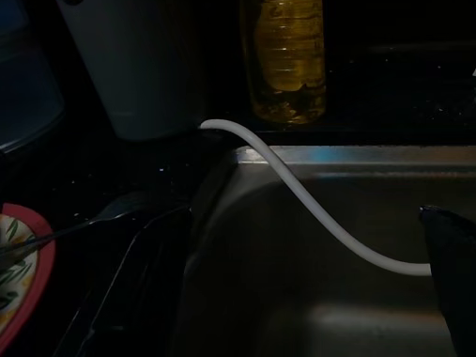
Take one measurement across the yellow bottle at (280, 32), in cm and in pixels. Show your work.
Actual size ≈ 8.0 cm
Edge pixels: (243, 34), (322, 31)
Size in the image = √((322 − 243)² + (34 − 31)²) = 79 px
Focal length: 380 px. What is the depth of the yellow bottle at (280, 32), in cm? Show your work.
Distance from the camera = focal length × actual size / size in the image = 380 × 8.0 / 79 = 38.5 cm
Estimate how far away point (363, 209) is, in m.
0.379
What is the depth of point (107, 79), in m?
0.374
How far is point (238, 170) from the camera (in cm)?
38.6
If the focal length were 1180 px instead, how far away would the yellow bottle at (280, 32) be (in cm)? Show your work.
Distance from the camera = focal length × actual size / size in the image = 1180 × 8.0 / 79 = 119.5 cm
